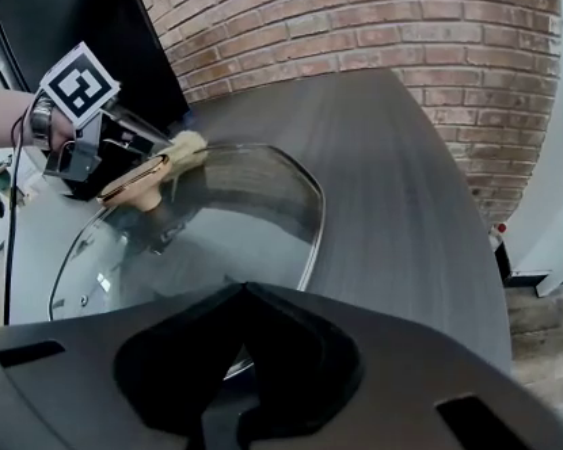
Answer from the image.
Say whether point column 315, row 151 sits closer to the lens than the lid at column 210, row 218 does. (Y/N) N.
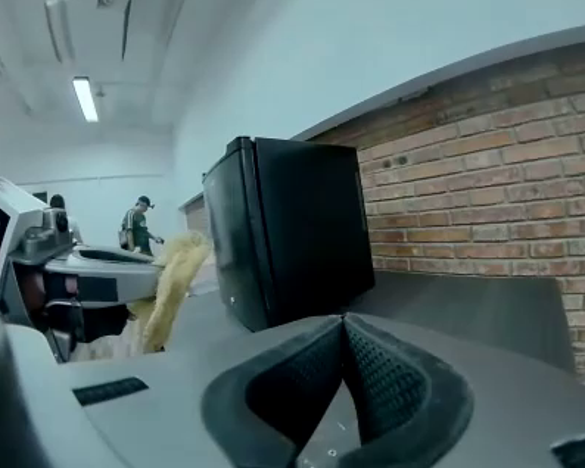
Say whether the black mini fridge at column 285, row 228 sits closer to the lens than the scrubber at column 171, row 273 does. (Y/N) N.
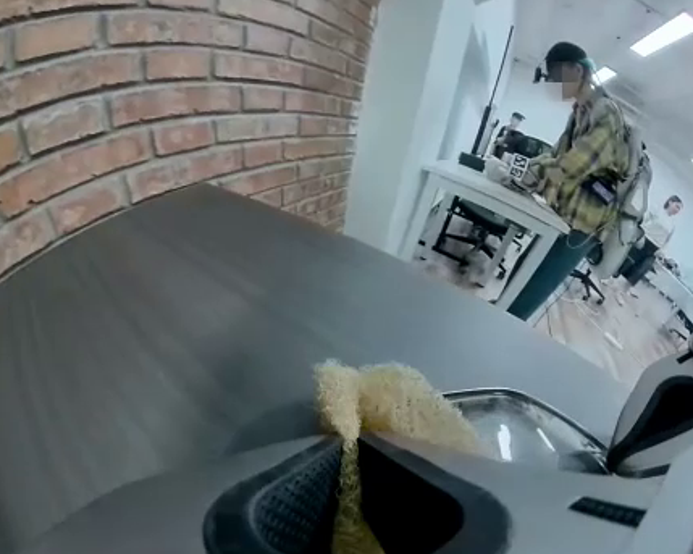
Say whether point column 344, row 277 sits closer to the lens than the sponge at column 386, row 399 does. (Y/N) N.
